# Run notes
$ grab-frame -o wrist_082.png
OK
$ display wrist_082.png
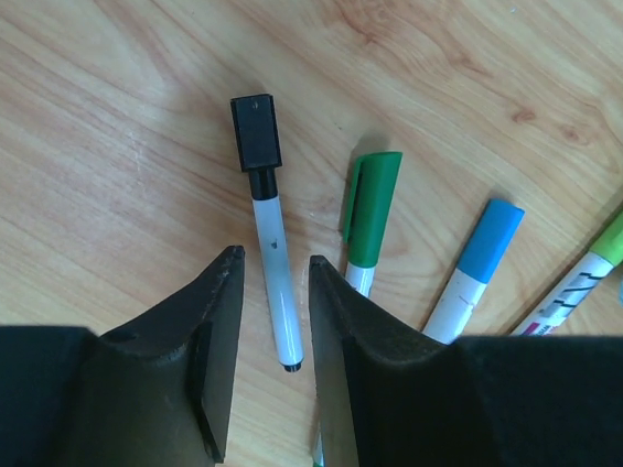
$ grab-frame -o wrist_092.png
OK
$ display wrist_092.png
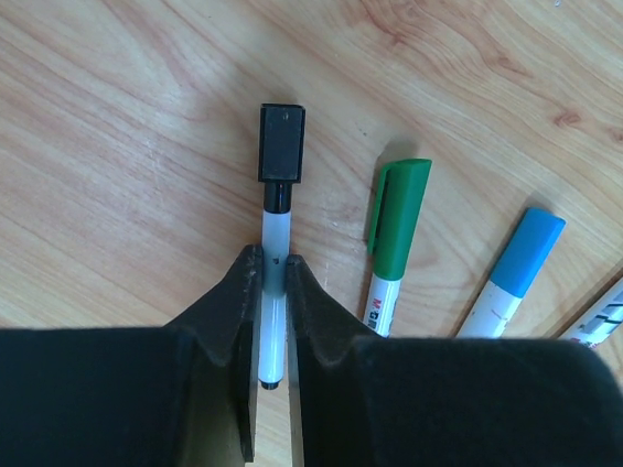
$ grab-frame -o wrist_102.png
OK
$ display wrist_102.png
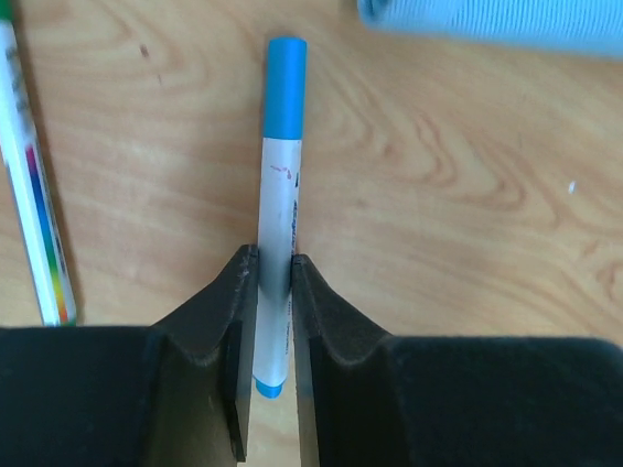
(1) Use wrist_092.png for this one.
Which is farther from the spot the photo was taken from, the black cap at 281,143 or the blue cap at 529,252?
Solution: the blue cap
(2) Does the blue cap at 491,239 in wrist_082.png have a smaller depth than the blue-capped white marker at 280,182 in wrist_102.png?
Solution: no
